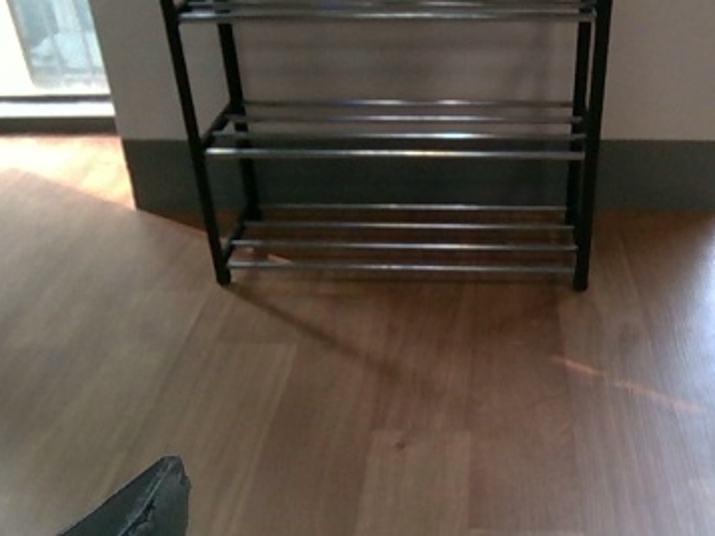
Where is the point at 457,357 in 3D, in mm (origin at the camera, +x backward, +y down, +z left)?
(-951, 108, -121)

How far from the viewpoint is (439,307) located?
1.048 m

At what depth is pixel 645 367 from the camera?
2.974 feet

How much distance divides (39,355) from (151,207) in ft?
1.288

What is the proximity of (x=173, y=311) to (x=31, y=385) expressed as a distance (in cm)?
19.5

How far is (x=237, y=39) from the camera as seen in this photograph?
45.61 inches

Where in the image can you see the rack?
(397, 119)

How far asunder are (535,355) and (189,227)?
61.2 centimetres

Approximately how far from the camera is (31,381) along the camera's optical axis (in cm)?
97.4

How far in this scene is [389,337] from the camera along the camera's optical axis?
0.996 metres

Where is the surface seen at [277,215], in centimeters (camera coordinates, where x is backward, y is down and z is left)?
(-128.7, -8.2, 12.3)

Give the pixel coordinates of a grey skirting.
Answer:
(675,177)

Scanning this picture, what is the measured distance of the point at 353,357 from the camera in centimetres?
96.5

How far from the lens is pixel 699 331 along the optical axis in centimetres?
95.4

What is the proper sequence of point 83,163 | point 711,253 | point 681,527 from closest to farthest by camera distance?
point 681,527 < point 711,253 < point 83,163

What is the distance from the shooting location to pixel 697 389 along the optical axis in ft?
2.830

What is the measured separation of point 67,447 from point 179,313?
254 mm

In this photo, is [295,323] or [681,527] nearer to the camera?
[681,527]

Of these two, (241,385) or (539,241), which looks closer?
(241,385)
